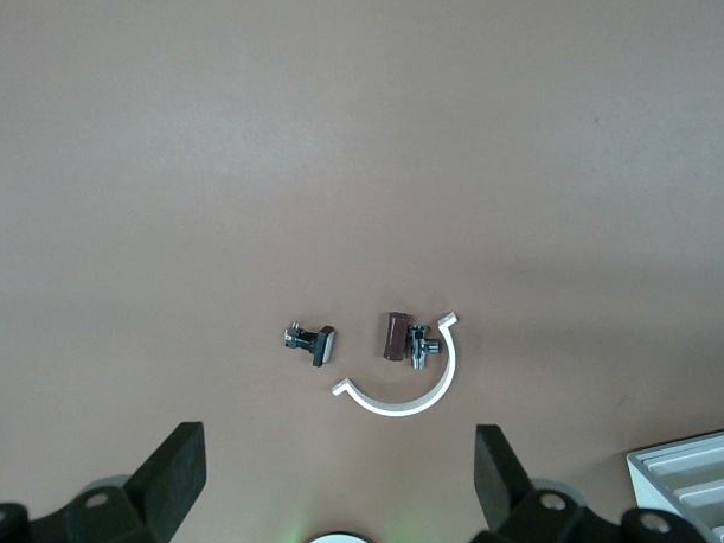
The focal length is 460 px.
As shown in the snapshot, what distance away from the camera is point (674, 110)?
56.4 centimetres

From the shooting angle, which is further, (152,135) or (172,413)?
(172,413)

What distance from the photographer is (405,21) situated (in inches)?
22.27

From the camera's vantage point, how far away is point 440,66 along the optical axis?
0.572 metres

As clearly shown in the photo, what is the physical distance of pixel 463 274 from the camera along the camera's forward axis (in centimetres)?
61.5

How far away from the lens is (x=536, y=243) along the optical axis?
0.603 meters

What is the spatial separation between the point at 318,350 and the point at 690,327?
19.84 inches

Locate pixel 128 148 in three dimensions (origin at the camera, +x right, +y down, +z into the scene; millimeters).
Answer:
(-311, -163, 614)

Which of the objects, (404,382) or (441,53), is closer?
(441,53)

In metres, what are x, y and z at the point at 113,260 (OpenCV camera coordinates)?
(-0.347, -0.016, 0.642)

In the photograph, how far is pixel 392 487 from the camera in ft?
2.217

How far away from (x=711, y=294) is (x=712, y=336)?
0.191ft

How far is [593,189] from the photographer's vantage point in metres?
0.586

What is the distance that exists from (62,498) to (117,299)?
342mm

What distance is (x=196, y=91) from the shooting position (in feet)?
1.955

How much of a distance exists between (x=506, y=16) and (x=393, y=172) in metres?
0.231

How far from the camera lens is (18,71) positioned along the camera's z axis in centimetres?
60.5

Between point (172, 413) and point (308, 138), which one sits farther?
point (172, 413)

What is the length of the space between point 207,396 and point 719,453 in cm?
71.9

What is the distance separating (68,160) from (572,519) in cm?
71.5

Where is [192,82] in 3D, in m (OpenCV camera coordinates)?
(-0.218, -0.244, 0.594)
